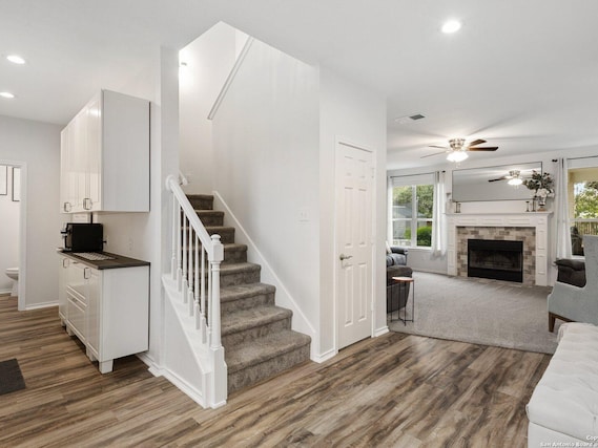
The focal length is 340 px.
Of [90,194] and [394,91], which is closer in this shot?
[90,194]

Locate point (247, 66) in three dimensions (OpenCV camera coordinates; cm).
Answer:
(-59, -179, 383)

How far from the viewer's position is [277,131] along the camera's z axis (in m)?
3.37

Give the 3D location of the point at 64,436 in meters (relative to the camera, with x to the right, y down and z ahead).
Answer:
(-1.36, 1.24, 1.94)

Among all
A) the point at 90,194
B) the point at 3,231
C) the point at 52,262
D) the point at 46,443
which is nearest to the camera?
the point at 46,443

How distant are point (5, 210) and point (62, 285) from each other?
318cm

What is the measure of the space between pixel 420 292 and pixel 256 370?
4.17 m

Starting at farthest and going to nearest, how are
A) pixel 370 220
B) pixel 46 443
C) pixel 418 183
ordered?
pixel 418 183, pixel 370 220, pixel 46 443

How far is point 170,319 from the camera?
2.62 m

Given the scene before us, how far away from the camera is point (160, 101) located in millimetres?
2769

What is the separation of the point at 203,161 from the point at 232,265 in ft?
5.66

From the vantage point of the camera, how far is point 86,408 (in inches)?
87.9

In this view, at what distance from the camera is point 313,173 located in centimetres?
300

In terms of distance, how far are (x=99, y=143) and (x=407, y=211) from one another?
767 cm

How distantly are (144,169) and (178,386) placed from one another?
179 cm

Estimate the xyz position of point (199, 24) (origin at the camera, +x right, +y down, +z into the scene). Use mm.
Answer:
(-721, -1437, 2419)

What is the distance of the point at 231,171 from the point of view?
4.05 metres

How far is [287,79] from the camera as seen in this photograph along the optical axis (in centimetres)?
329

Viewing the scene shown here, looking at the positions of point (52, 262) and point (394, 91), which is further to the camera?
point (52, 262)

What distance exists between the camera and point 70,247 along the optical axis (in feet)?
12.1

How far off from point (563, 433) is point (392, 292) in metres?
3.00

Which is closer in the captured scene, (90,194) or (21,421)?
(21,421)

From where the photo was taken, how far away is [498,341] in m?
3.55
